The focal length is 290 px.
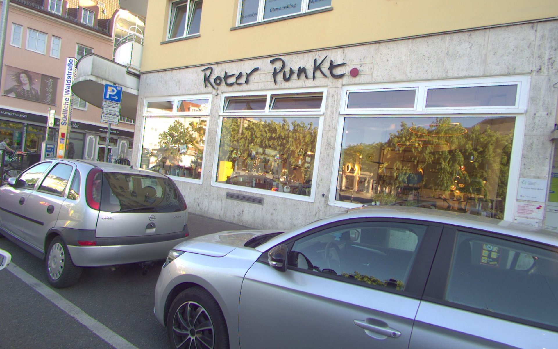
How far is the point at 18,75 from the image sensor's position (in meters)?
21.1

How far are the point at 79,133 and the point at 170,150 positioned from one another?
1786 cm

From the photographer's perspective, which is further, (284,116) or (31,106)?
(31,106)

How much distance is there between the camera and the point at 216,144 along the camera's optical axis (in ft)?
27.2

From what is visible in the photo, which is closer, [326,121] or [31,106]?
[326,121]

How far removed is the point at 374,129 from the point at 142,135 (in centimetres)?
867

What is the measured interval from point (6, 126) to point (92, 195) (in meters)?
30.9

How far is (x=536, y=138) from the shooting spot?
469 centimetres

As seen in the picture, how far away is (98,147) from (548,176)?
28338 millimetres

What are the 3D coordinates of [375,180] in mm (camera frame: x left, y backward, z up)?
(-3738, -11230, 71)

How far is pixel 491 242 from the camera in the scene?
157cm

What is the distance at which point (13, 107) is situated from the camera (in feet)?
69.0

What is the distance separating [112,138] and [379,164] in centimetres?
2343

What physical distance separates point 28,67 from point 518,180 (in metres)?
29.3

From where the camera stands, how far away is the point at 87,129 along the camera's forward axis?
78.2 ft

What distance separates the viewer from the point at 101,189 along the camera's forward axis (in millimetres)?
3415

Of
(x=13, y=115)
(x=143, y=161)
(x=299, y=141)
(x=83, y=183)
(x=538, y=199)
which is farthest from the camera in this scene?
(x=13, y=115)

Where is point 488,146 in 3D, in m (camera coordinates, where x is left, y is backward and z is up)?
(-7.80, -10.77, 1.29)

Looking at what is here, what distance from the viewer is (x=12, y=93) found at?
20.9 m

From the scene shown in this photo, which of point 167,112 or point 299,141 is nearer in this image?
point 167,112

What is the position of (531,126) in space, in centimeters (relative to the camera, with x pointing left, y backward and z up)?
(-414, -472, 89)

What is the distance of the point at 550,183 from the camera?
4.59 meters

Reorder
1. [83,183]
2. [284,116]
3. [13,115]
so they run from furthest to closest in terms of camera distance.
[13,115] → [284,116] → [83,183]
